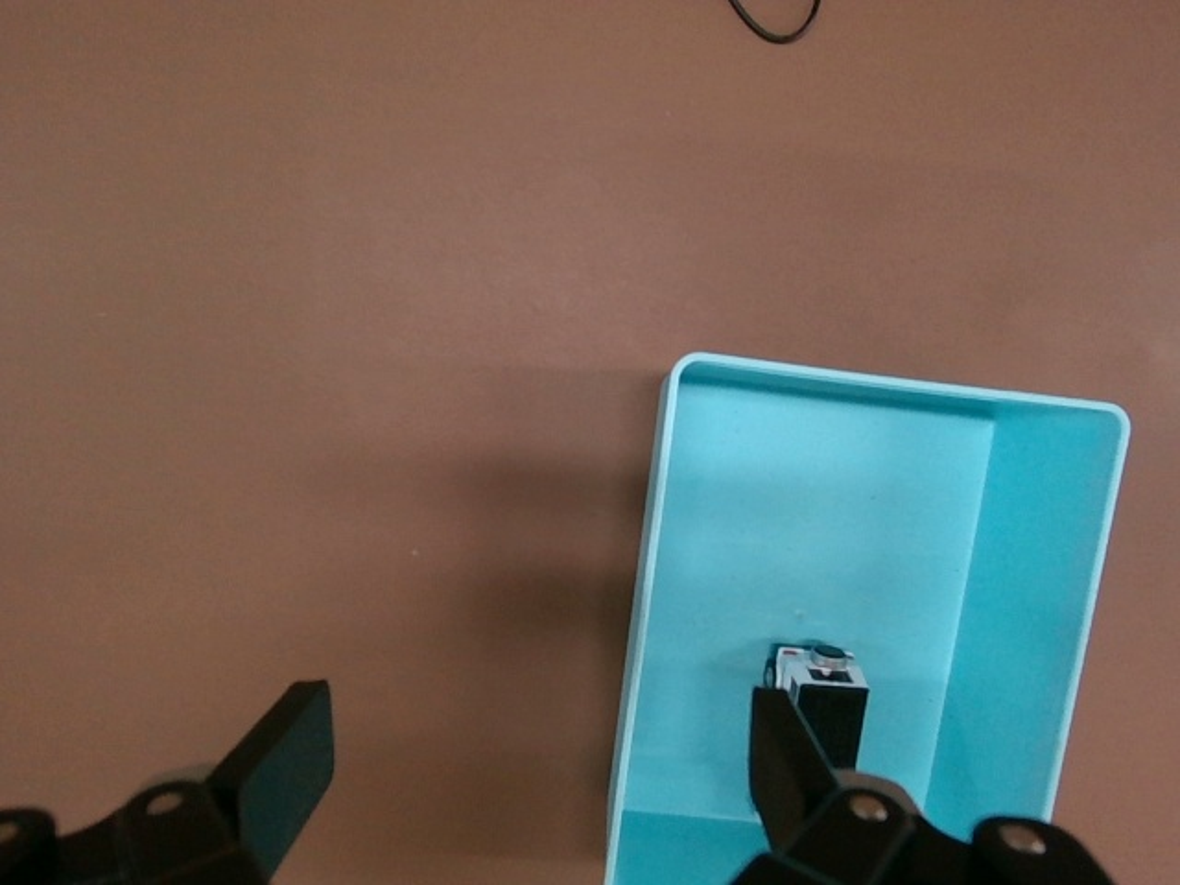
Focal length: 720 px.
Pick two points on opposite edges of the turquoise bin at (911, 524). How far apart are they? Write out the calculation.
Actual size ≈ 24.0 cm
Edges: (634, 616), (1078, 671)
Size in the image = √((1078 − 634)² + (671 − 616)²) = 447 px
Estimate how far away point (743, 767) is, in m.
0.485
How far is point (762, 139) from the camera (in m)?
0.444
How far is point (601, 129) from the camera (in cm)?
43.9
